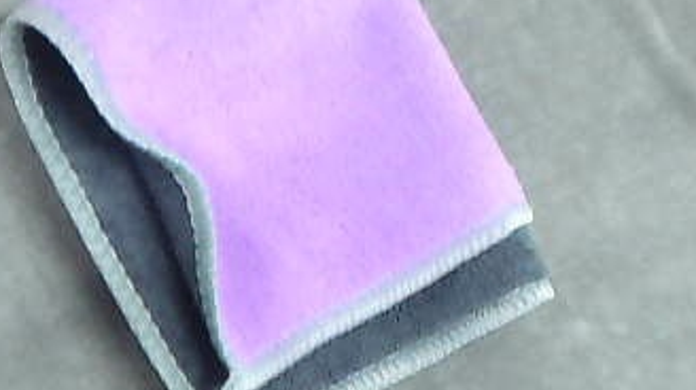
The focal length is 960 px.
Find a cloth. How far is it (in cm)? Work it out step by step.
Location: (291, 189)
Opposite edges: (94, 253), (453, 66)
Apparent span = sqrt((453 - 94)^2 + (253 - 66)^2) = 405 px
Physical span: about 12.2 cm
Depth = focal length * physical span / apparent span = 960 * 12.2 / 405 = 28.9 cm
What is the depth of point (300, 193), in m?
0.26
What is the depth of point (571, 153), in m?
0.32
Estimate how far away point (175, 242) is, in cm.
25.8
